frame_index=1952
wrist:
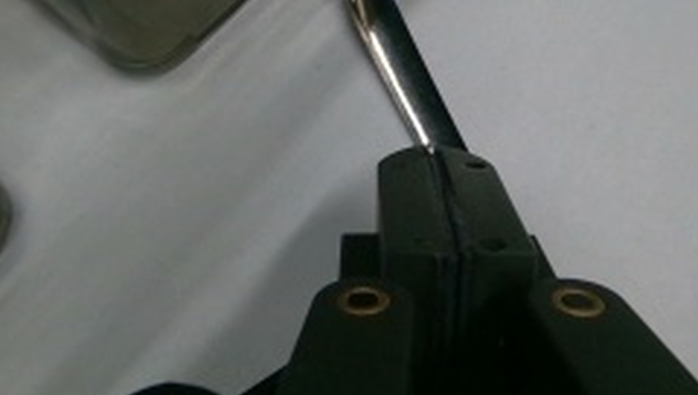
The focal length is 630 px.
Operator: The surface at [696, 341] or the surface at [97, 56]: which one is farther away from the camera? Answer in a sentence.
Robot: As for the surface at [696, 341] and the surface at [97, 56], the farther away is the surface at [97, 56].
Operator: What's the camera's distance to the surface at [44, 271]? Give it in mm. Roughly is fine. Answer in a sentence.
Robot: Seen from the camera, the surface at [44, 271] lies at a depth of 115 millimetres.
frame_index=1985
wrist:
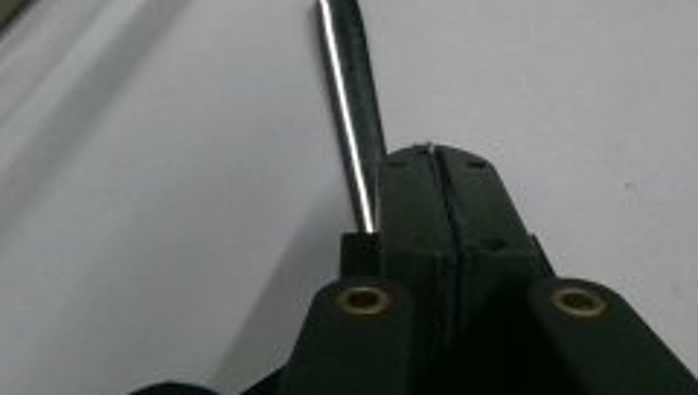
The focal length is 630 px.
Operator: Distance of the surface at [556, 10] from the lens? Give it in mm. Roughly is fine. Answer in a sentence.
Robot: The camera's distance to the surface at [556, 10] comes out to 144 millimetres.
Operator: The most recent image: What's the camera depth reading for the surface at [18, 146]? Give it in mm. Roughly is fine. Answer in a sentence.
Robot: The photo places the surface at [18, 146] at a depth of 126 millimetres.
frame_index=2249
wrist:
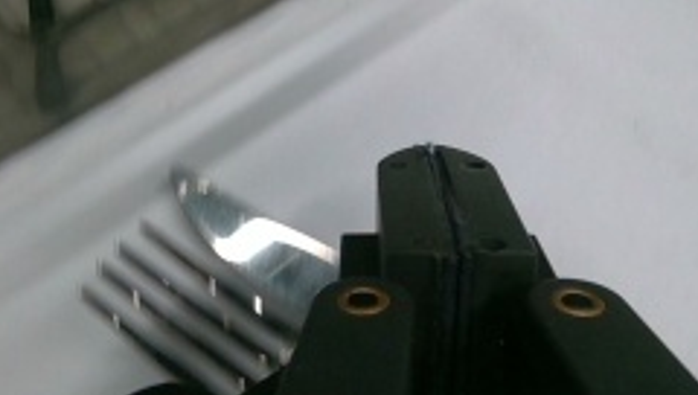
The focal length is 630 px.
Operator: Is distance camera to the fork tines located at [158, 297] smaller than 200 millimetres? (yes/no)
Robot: Yes
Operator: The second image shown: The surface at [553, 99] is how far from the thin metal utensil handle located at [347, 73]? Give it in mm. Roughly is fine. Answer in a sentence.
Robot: Between the thin metal utensil handle located at [347, 73] and the surface at [553, 99], the distance is 45 millimetres.
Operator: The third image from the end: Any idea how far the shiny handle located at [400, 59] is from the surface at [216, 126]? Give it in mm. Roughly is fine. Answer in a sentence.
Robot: The direct distance between the shiny handle located at [400, 59] and the surface at [216, 126] works out to 40 millimetres.
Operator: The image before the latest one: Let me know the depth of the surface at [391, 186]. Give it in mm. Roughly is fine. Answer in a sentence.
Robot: The camera's distance to the surface at [391, 186] comes out to 90 millimetres.
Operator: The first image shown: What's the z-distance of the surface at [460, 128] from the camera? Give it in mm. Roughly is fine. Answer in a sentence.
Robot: The camera is separated from the surface at [460, 128] by 125 millimetres.
